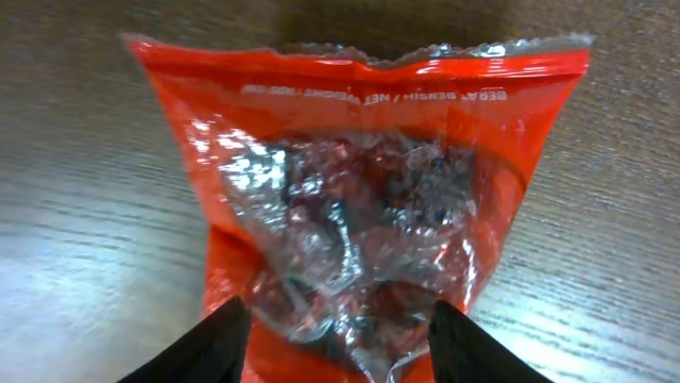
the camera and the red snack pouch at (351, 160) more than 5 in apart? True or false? False.
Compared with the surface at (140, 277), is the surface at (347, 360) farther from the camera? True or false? False.
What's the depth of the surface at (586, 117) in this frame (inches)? 4.3 in.
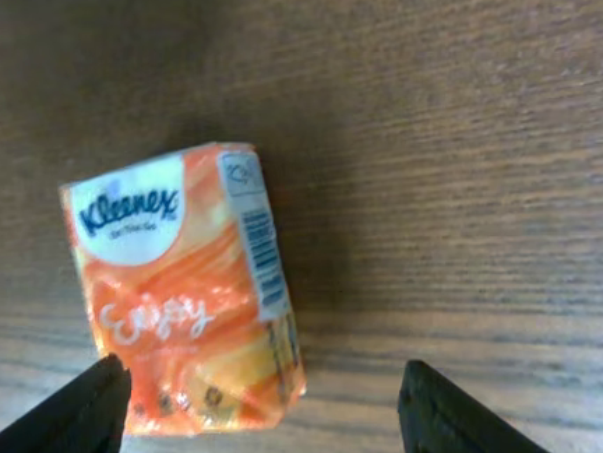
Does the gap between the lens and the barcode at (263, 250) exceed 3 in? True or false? True.
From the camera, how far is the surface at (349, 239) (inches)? 5.0 in.
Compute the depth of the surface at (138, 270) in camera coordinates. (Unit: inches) 4.5 in.
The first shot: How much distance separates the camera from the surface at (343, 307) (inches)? 4.0 in.
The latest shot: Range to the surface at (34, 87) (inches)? 6.1 in.
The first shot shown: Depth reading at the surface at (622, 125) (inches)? 4.3 in.
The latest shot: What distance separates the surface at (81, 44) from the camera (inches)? 5.8 in.
